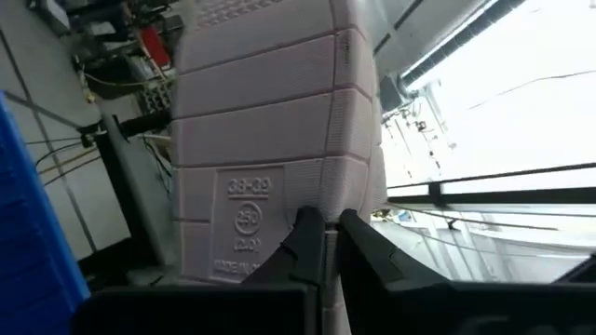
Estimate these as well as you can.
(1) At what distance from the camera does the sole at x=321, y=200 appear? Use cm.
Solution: 10.9
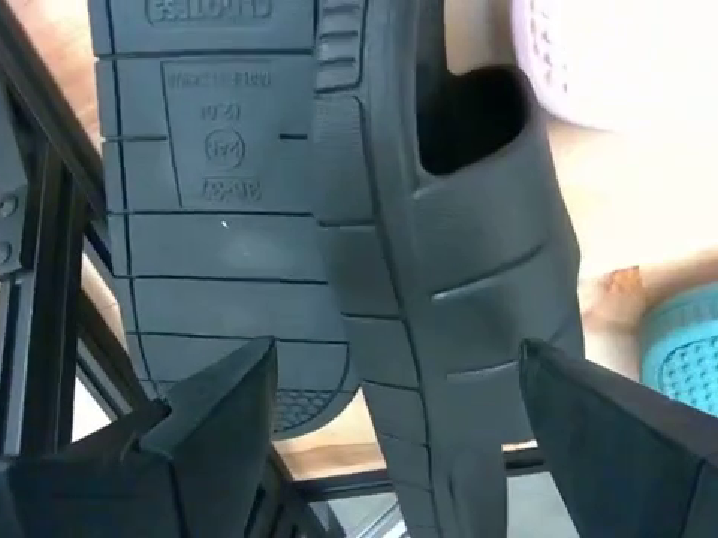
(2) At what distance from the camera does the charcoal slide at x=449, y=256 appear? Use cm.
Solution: 11.1
